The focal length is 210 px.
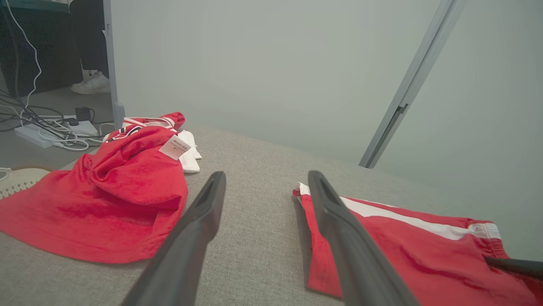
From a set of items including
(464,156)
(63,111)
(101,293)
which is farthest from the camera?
(63,111)

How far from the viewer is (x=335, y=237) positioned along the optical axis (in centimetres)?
7.2

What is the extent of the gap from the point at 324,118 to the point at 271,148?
35.8 centimetres

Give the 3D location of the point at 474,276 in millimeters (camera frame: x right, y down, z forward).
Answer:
(244, 137, 237)

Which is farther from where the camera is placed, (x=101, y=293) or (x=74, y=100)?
(x=74, y=100)

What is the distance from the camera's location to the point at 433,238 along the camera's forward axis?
0.284 metres

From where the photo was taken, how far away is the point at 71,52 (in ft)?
3.866

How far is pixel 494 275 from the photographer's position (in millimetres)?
245

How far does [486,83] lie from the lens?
2.059ft

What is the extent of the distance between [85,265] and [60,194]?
9.8 cm

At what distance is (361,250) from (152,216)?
0.228m

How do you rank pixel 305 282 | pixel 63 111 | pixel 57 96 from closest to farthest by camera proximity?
pixel 305 282
pixel 63 111
pixel 57 96

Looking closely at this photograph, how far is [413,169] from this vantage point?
80.0 cm

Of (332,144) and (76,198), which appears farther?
(332,144)

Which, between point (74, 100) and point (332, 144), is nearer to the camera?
point (332, 144)

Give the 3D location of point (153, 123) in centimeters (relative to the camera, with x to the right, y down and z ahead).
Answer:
(-20.7, -6.8, 36.2)

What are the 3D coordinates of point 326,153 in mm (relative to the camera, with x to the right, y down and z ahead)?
(207, -35, 795)

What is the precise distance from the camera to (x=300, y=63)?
2.176ft

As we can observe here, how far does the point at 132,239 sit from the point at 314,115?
654 millimetres

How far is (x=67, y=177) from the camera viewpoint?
258mm

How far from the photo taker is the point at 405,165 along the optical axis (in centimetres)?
79.8

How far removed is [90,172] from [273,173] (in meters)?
0.243

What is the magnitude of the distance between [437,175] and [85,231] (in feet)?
3.378
